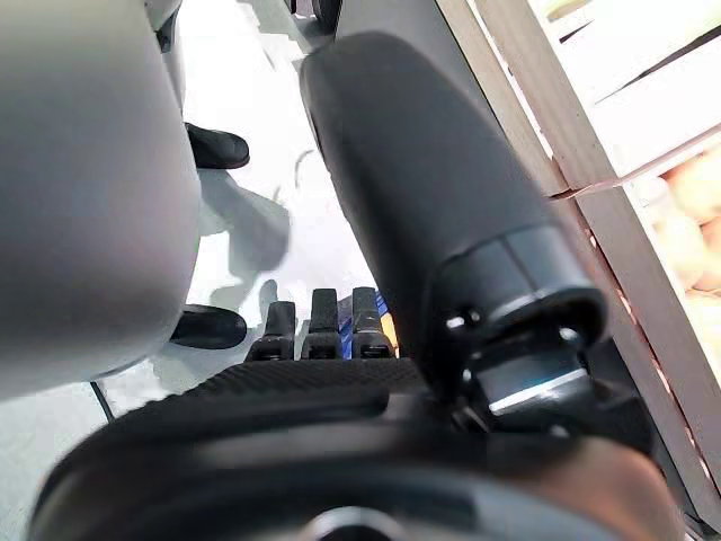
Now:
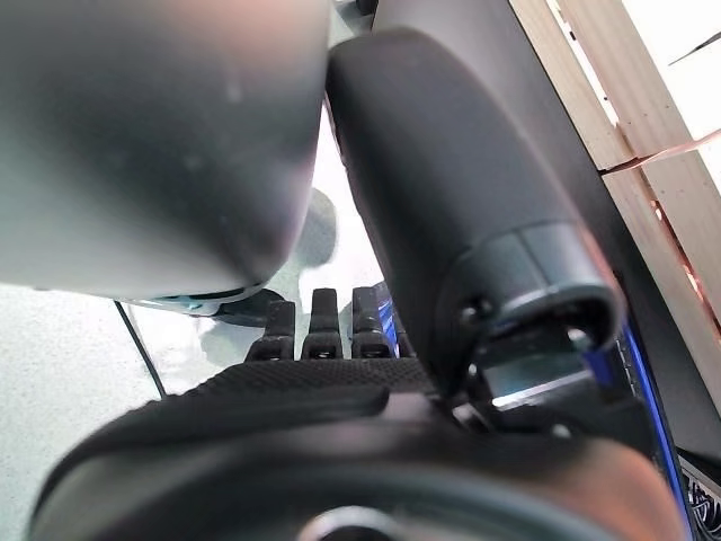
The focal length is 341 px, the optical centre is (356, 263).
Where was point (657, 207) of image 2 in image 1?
[591, 236]
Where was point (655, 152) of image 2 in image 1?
[585, 185]
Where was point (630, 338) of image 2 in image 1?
hidden
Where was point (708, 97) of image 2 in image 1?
[642, 127]
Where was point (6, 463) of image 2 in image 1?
out of view
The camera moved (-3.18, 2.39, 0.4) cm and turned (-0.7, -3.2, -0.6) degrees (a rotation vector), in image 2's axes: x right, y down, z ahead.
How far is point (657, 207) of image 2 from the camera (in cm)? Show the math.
Same point in image 1: (591, 236)
Lens distortion: small
Corrected for the turn = (591, 236) rotated by (0.7, 3.2, 0.6) degrees = (621, 233)
Parallax in x = 621 − 657 = -36 px
Pixels from centre = 621 − 356 = 265 px
Depth = (focal length × move right − pixels from centre × move ahead) / parallax = (341 × (-3.18) − 265 × 0.4) / (-36) = (-1084.38 − 106) / (-36) = -1190.38 / (-36) = 33.1 cm
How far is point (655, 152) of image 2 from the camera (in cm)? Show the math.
Same point in image 1: (585, 185)
Lens distortion: small
Corrected for the turn = (585, 185) rotated by (0.7, 3.2, 0.6) degrees = (615, 180)
Parallax in x = 615 − 655 = -40 px
Pixels from centre = 615 − 356 = 259 px
Depth = (focal length × move right − pixels from centre × move ahead) / parallax = (341 × (-3.18) − 259 × 0.4) / (-40) = (-1084.38 − 103.6) / (-40) = -1187.98 / (-40) = 29.7 cm
